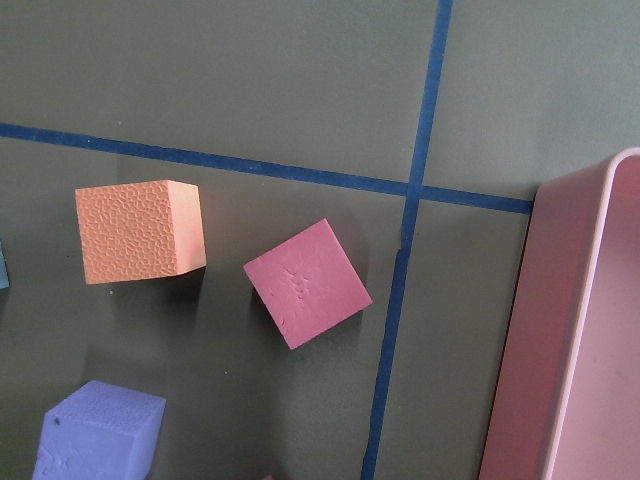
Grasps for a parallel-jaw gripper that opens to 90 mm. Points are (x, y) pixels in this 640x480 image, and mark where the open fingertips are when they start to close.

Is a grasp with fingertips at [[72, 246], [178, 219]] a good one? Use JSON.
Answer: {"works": false, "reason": "finger_hits_object"}

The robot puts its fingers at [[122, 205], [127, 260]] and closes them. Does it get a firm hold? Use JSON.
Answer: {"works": false, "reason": "too_narrow"}

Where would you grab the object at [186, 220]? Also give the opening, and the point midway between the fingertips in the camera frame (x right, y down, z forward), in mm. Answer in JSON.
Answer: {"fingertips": [[140, 176], [146, 284]], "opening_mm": 75, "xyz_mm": [-122, -5, 319]}

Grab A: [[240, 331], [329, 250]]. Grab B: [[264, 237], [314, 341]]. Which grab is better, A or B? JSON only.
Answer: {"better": "B", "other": "finger_hits_object"}

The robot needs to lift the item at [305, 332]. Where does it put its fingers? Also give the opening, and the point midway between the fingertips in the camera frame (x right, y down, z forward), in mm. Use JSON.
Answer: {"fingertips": [[259, 307], [362, 247]], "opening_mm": 83, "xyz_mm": [-7, 27, 320]}

